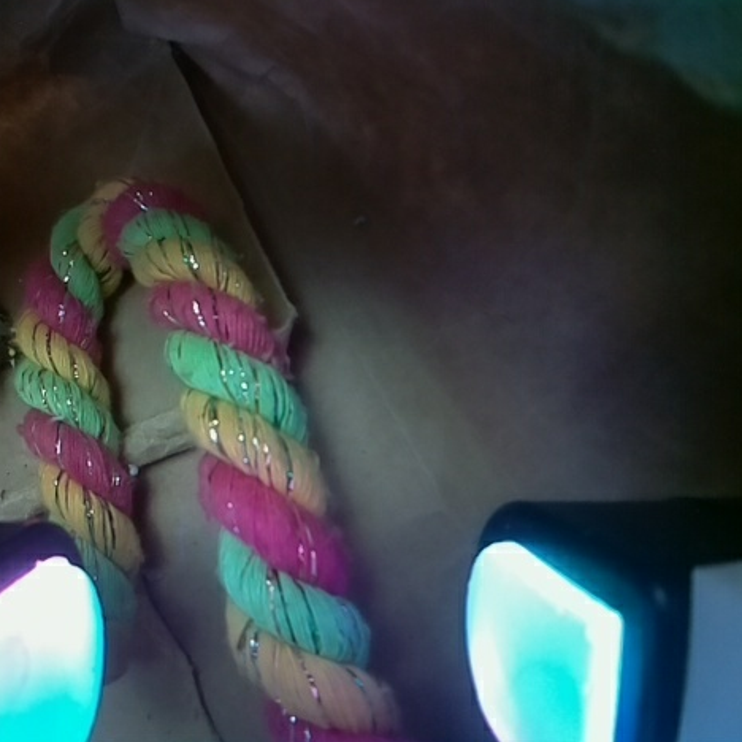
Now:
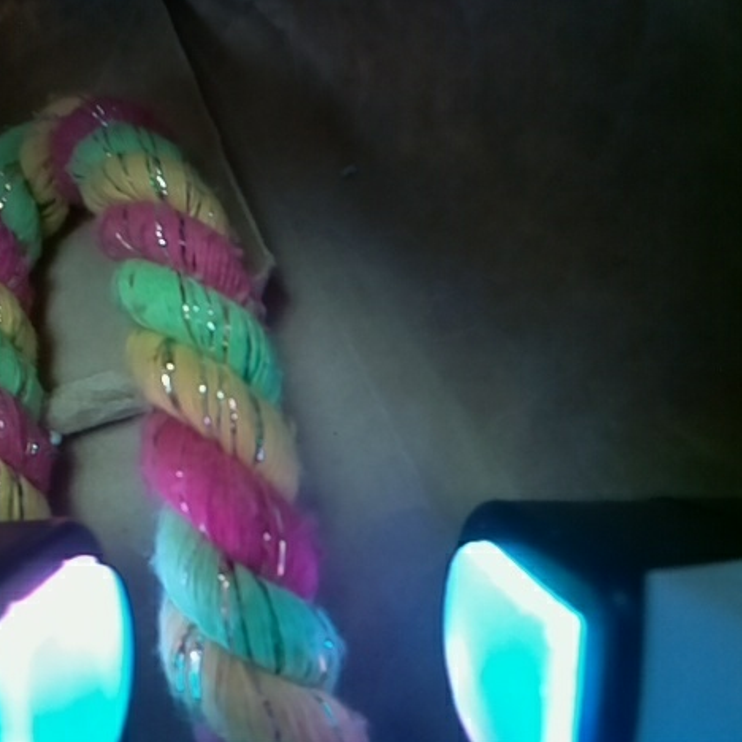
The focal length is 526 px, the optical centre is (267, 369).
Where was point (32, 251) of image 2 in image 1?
[96, 313]
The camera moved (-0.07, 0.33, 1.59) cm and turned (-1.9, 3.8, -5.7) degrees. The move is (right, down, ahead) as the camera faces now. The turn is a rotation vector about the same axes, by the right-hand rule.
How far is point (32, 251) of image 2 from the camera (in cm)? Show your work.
Match in image 1: (96, 313)
Lens distortion: small
Without the rotation = (96, 313) rotated by (1.9, -3.8, 5.7) degrees = (63, 275)
Disparity in x = 63 − 32 = 31 px
Pixels from centre = 63 − 267 = -204 px
Depth = (focal length × move right − pixels from centre × move ahead) / disparity = (526 × (-0.07) − (-204) × 1.59) / 31 = (-36.82 − (-324.36)) / 31 = 287.54 / 31 = 9.3 cm
